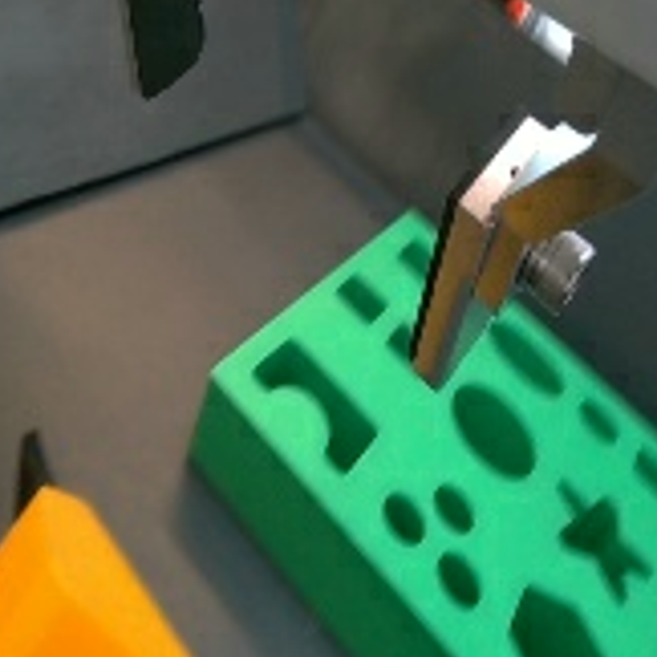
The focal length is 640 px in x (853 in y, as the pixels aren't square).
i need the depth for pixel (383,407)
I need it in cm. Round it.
~35 cm
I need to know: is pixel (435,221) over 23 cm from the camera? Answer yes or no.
yes
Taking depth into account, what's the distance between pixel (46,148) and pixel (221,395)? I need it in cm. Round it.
~20 cm
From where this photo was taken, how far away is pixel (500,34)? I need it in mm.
~532 mm
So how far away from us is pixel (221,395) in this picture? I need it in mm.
~312 mm
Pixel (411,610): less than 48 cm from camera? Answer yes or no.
yes
